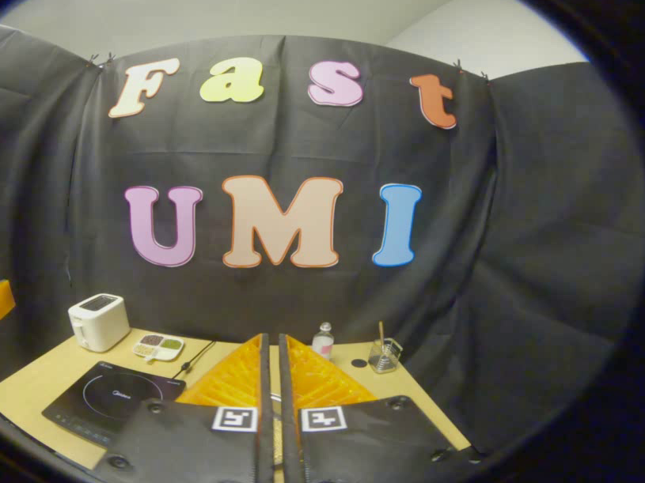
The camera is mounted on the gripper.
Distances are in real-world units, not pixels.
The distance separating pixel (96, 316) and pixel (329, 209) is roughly 800 millimeters.
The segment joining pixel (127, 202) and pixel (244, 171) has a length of 433 millimeters.
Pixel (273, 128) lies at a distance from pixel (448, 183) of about 643 millimeters.
